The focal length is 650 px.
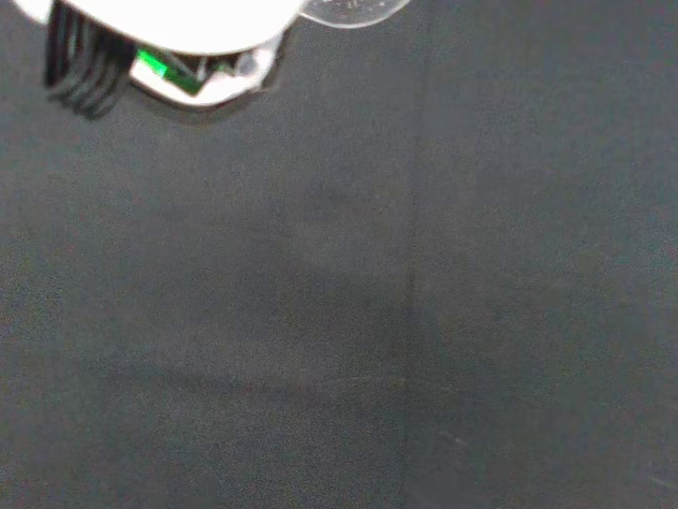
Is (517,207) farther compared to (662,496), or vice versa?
(517,207)

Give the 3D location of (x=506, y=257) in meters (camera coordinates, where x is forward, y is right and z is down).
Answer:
(0.311, 0.080, 0.001)

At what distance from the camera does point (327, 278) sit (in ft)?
0.95

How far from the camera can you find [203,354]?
269mm

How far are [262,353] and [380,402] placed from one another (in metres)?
0.05

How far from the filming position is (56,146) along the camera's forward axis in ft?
0.95

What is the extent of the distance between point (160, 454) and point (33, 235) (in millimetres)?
104

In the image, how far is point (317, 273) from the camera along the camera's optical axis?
0.953 feet

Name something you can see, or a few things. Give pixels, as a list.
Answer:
- weighing funnel (353, 8)

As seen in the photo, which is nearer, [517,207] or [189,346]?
[189,346]

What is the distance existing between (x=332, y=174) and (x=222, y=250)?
6.4cm

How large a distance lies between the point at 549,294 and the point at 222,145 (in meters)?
0.17

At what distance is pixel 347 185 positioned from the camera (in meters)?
0.31

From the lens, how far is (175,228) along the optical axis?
285 millimetres

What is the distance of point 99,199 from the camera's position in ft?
0.93

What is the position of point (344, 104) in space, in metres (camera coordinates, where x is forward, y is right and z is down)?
(0.324, 0.003, -0.074)

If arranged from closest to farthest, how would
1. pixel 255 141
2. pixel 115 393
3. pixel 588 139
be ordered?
pixel 115 393 → pixel 255 141 → pixel 588 139

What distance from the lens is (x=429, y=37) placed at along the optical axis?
1.146 ft
